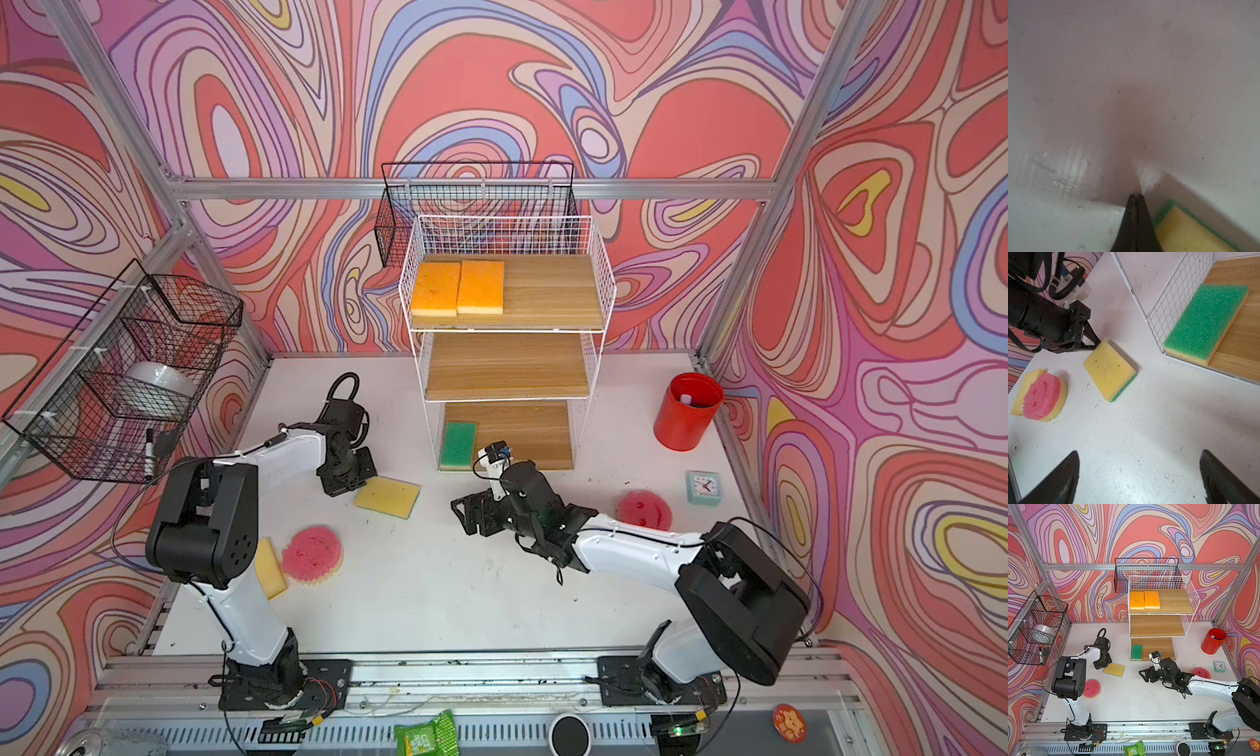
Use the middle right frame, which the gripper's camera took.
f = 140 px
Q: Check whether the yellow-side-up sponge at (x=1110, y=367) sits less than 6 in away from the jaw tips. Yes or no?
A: No
